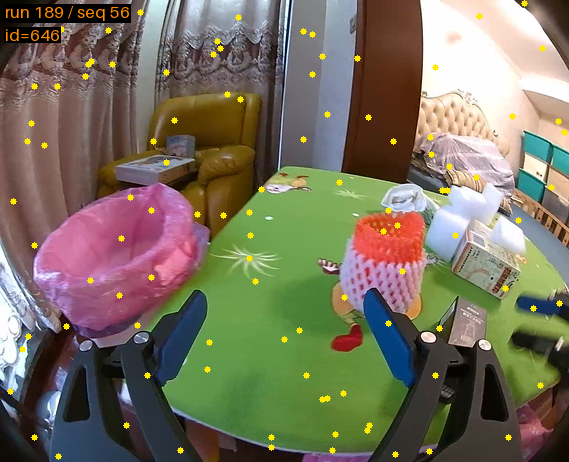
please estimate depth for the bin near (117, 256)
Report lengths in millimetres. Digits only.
310
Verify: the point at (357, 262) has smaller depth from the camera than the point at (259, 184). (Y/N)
Y.
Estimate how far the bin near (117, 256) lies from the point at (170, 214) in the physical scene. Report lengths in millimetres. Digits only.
202
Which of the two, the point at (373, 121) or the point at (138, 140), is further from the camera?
point at (138, 140)
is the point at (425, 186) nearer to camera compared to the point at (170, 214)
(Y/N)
N.
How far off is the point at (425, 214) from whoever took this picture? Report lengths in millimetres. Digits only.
338
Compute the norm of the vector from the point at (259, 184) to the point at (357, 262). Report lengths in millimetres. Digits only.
1731
